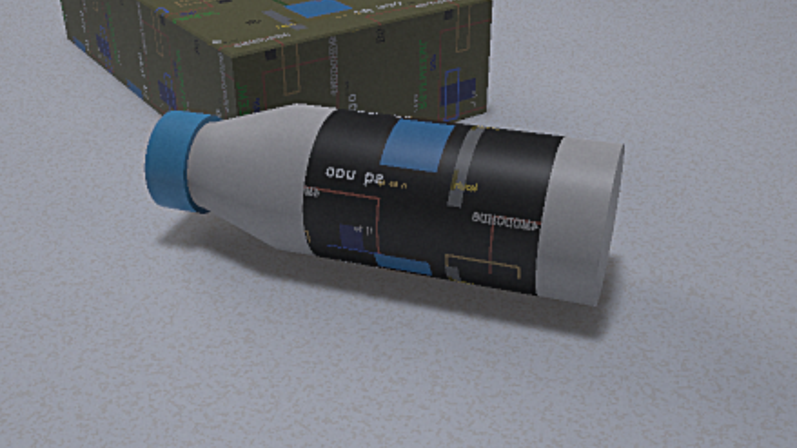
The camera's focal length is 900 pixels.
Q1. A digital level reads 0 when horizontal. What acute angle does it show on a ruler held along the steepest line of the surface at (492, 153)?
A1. 21 degrees

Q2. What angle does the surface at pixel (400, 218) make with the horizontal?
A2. 78 degrees

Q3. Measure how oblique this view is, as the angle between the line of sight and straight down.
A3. 60 degrees

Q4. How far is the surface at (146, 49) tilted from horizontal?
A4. 90 degrees

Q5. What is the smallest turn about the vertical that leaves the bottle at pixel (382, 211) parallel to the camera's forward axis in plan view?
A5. 72 degrees

